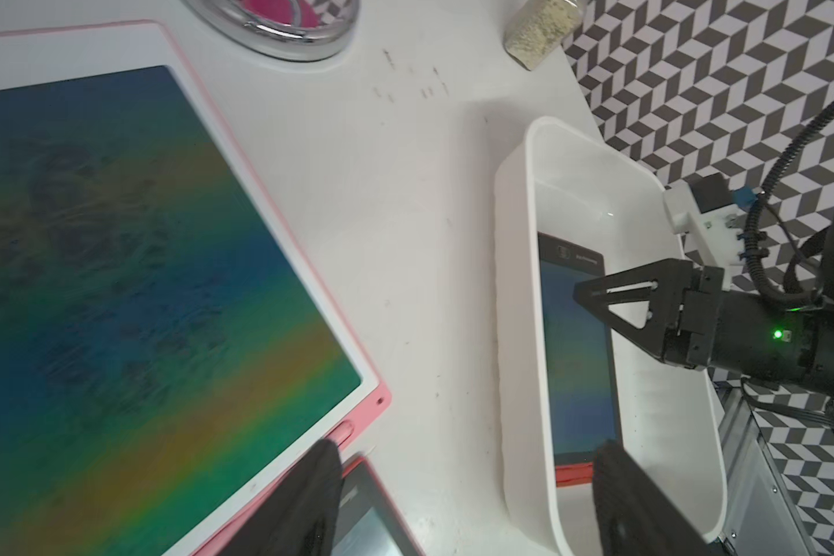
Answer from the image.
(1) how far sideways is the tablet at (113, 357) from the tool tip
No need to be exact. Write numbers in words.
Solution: One hundred sixty-nine millimetres to the left.
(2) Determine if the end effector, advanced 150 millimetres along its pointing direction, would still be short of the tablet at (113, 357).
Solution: No.
